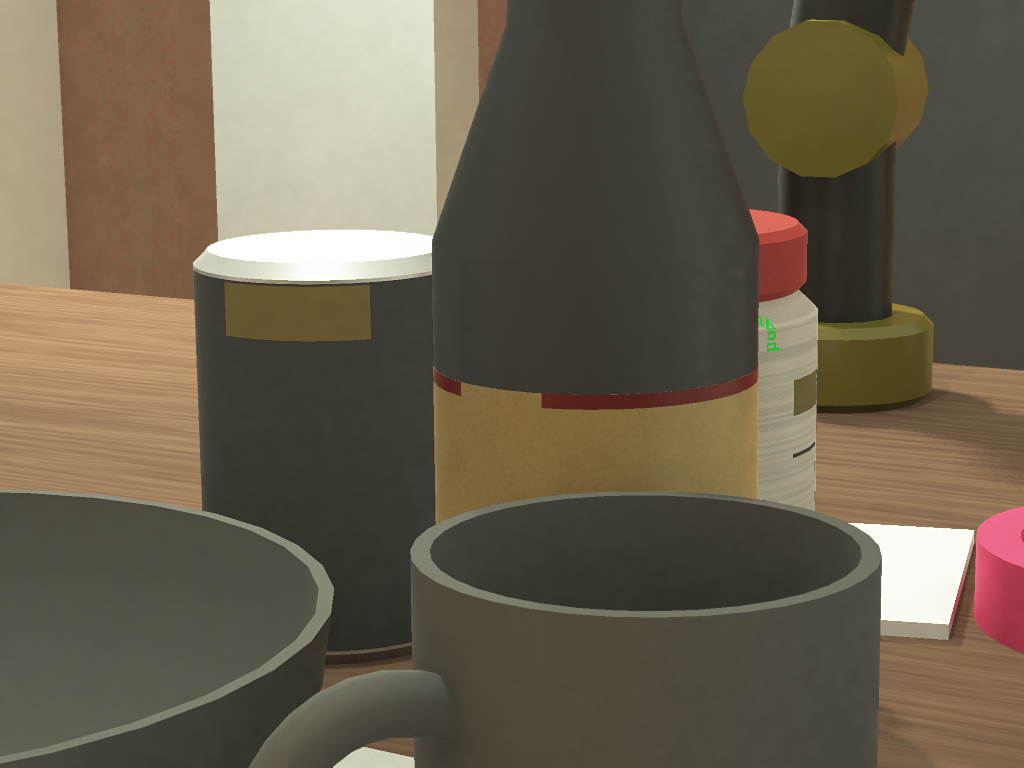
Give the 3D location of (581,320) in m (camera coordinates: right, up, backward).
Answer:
(0.012, 0.011, -0.392)

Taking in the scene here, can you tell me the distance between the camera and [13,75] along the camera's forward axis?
4349mm

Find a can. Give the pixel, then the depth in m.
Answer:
(324, 411), 0.602 m

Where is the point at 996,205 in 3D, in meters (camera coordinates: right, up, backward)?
(0.637, 0.235, -3.007)

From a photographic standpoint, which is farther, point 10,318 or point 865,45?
point 10,318

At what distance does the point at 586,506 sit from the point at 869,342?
21.80 inches

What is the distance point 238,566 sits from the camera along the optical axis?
0.495m

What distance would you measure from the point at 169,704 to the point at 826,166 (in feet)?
1.603

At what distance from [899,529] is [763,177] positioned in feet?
8.066

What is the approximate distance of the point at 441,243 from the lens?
0.409m

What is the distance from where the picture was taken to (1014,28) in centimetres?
295.4

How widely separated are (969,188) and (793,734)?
276.9cm

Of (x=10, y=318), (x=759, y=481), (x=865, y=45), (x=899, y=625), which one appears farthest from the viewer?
(x=10, y=318)

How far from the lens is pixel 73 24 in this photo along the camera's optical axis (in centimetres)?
446.0

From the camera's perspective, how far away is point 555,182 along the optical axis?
39.3 centimetres

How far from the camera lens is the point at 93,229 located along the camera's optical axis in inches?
178.36

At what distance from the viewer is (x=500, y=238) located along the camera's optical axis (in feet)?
1.298

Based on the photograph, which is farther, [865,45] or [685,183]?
[865,45]
